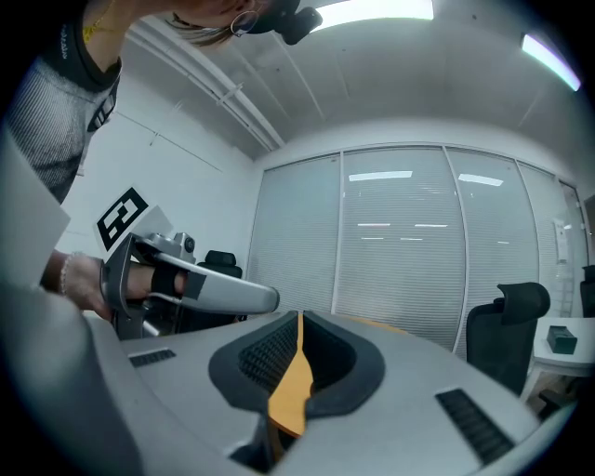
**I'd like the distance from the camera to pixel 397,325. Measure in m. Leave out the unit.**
0.88

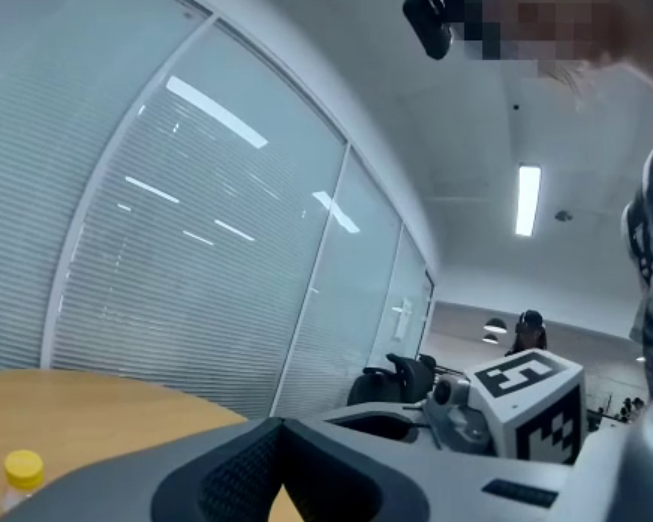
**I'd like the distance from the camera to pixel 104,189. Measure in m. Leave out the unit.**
0.55

